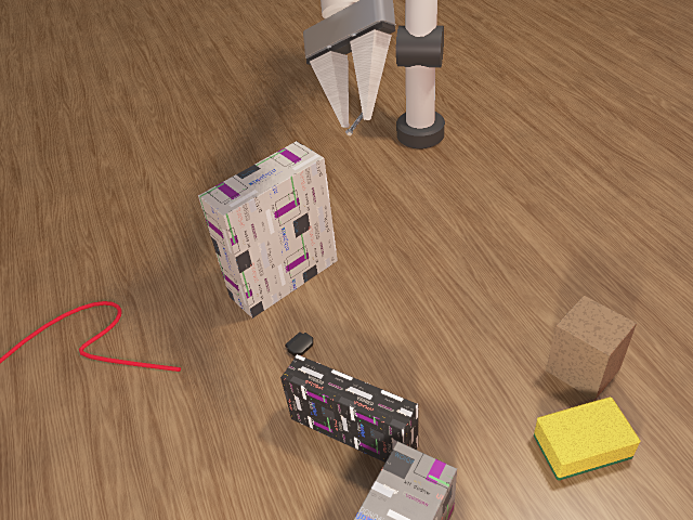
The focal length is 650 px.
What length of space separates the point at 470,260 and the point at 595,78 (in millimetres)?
599

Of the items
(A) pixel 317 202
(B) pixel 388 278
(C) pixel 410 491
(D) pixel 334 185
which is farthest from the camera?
(D) pixel 334 185

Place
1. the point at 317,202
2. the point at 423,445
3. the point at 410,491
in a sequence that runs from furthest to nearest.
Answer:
the point at 317,202 > the point at 423,445 > the point at 410,491

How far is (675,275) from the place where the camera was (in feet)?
3.073

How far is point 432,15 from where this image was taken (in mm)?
1064

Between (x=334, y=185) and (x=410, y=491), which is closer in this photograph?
(x=410, y=491)

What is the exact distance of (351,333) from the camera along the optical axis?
91.0 centimetres

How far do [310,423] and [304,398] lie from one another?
0.055 m

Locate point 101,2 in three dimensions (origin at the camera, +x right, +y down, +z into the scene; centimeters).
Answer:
(-69.2, -72.5, 183.0)

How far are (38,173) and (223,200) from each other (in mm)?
617

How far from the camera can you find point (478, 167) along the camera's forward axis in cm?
115.4

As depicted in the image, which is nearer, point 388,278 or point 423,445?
point 423,445

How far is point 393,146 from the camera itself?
4.003 feet

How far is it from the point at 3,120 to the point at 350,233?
0.866m

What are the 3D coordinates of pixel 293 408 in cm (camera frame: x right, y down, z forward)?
(-6.4, 18.2, 79.4)

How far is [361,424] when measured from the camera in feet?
2.399

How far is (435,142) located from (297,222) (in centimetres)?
41.3

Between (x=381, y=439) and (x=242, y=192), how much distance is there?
354mm

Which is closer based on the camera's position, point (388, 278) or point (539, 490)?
point (539, 490)

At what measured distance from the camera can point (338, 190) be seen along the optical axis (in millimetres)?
1141

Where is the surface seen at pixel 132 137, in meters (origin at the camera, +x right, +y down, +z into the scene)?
(-0.434, -0.250, 1.319)

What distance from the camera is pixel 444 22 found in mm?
1570

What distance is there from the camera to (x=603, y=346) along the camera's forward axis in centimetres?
74.7
